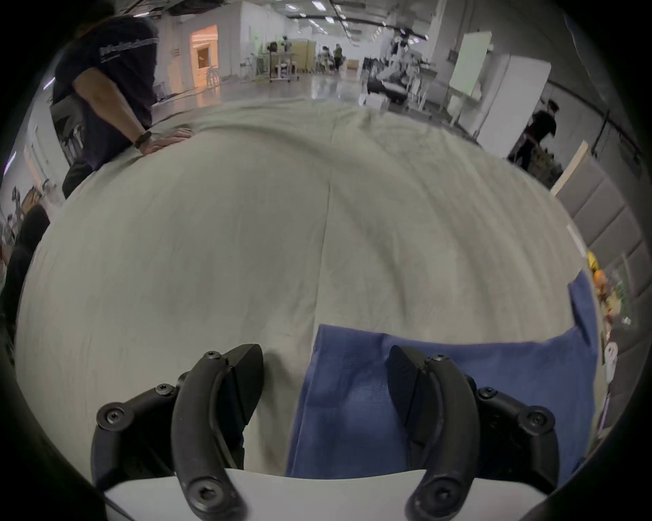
1. What's the range from the camera to the point at (257, 304)? No need to be exact. Reply in plain English.
Depth: 12 centimeters.
2. Find the real distance, not the image one, between the point at (257, 304) and the point at (389, 321). No need to be exact. Reply in plain English.
I'd say 9 centimeters.
3. Tell me the distance from the viewpoint to the point at (311, 131). No need to be exact. Reply in plain English.
It's roughly 26 centimeters from the lens.
4. Need the farther of the point at (392, 226) and the point at (402, 354) from the camera. Reply in plain English.
The farther one is the point at (392, 226).
5. What's the z-distance of the point at (304, 331) from the camera? No need to be exact. Reply in plain English.
Estimated at 11 centimeters.
